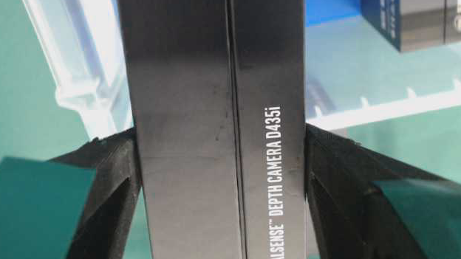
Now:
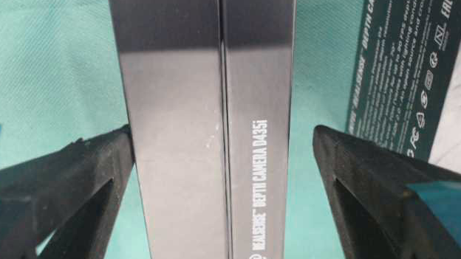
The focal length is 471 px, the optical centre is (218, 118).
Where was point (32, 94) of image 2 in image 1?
hidden
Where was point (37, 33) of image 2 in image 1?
hidden
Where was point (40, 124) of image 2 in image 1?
hidden
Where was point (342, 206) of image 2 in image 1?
on the gripper
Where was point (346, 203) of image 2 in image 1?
on the gripper
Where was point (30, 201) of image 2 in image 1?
on the gripper
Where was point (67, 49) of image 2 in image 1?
hidden
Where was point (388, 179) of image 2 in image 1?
on the gripper
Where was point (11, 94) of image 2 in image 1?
hidden
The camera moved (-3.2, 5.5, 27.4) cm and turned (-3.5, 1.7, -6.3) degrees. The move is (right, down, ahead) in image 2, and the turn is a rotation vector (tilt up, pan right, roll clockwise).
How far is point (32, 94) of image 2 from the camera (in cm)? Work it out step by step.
Same point in image 1: hidden, so can't triangulate
Depth by eye ≈ 24.3 cm
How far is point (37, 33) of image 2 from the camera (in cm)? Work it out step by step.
Same point in image 1: hidden, so can't triangulate
Depth by eye ≈ 22.5 cm
